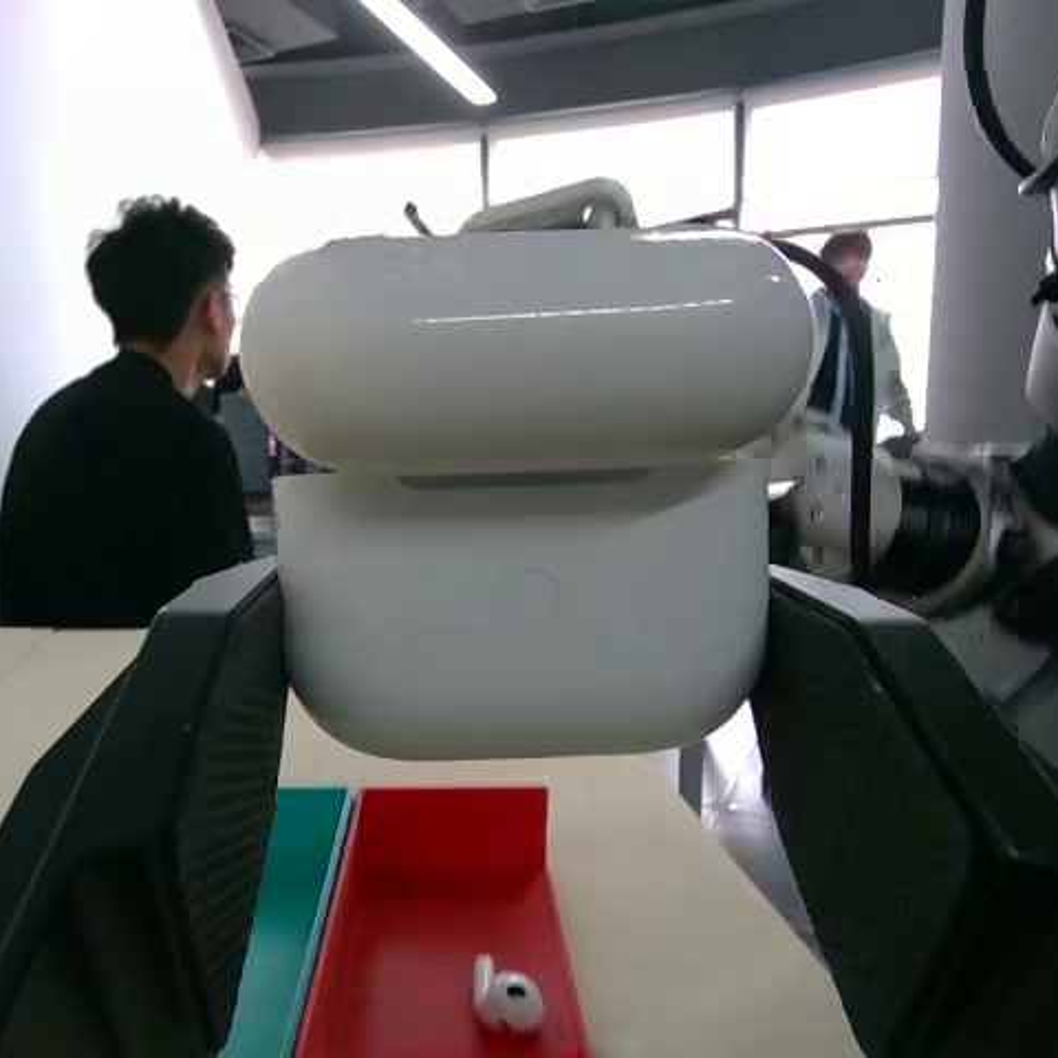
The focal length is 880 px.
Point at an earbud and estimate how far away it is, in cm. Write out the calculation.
Position in the image: (505, 997)
Edge pixels: (474, 994), (538, 994)
Apparent size = 538 - 474 = 64 px
True size ≈ 2.2 cm
Distance = focal length * true size / apparent size = 880 * 2.2 / 64 = 30.3 cm
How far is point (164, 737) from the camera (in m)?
0.065
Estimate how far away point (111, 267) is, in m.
1.038
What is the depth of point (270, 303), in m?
0.077
